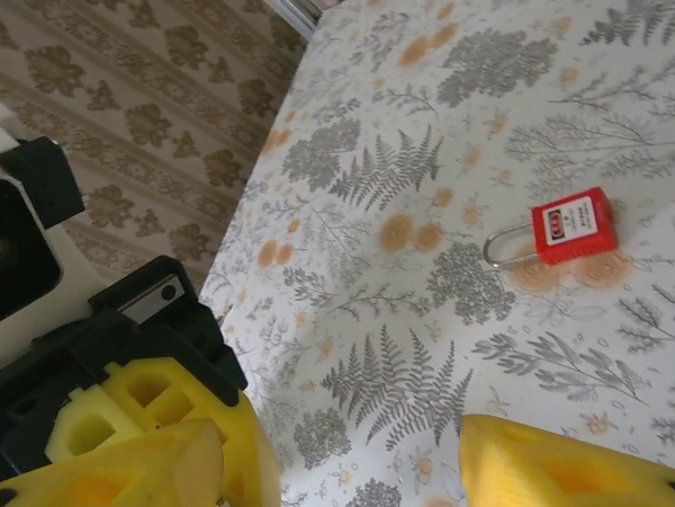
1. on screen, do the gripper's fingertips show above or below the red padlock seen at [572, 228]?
below
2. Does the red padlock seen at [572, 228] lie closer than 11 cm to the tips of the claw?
no
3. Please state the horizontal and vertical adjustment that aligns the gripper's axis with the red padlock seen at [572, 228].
right: 15.6 cm / down: 2.4 cm
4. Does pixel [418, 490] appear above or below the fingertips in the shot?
below
